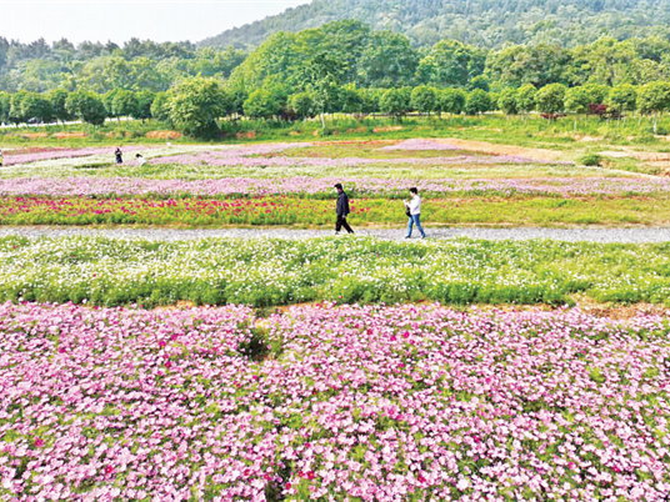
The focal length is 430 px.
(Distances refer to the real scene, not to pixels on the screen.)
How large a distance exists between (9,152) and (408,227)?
215 ft

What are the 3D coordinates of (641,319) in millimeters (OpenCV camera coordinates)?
(7619, 1689, 10639)

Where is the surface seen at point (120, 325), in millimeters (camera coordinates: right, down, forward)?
(-4984, 1728, 10153)

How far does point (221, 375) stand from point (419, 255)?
9354 millimetres

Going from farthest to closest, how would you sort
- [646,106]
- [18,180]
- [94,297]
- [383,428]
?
[646,106]
[18,180]
[94,297]
[383,428]

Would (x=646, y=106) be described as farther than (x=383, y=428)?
Yes

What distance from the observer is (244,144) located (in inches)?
2977

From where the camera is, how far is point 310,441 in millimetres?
6726

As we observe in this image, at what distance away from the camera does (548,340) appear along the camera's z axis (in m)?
9.63

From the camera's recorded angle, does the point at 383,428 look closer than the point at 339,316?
Yes

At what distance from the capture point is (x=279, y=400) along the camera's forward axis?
7.72 metres

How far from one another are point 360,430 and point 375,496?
3.61ft

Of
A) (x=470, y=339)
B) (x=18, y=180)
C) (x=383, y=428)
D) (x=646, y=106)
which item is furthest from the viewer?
(x=646, y=106)

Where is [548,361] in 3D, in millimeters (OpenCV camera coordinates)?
(4415, 2289, 8905)

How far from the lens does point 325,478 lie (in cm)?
585

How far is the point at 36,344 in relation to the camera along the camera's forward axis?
9.36 metres

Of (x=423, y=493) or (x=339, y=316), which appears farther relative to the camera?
(x=339, y=316)

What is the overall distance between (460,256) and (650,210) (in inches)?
628

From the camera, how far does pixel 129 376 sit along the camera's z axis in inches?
323

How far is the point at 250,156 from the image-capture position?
5278 cm

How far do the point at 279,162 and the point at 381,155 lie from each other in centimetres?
1418

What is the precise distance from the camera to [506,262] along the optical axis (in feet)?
49.3

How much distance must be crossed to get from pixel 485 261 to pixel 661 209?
53.6ft
